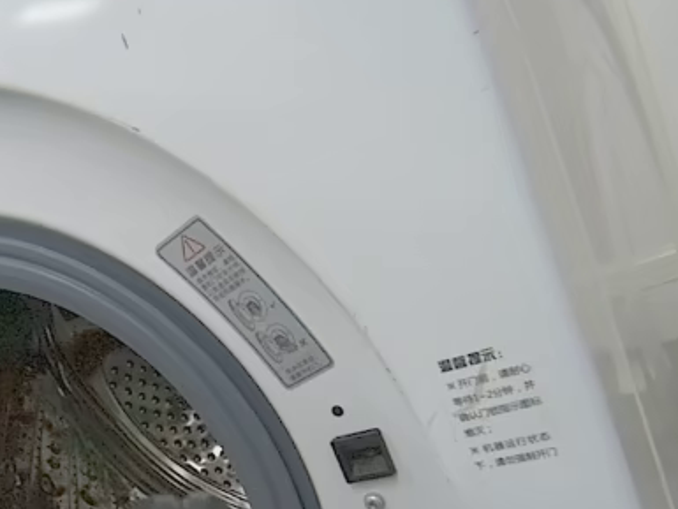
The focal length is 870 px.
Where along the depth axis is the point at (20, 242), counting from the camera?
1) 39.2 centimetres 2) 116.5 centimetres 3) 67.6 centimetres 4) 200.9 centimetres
1)
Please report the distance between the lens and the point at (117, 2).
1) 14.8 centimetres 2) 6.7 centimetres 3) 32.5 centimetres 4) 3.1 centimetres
3)
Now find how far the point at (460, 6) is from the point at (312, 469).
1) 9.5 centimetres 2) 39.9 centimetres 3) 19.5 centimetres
3)
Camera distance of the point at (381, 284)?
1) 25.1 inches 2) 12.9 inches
2)
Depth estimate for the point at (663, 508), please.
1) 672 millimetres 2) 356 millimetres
2)
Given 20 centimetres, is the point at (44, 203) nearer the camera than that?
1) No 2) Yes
1)
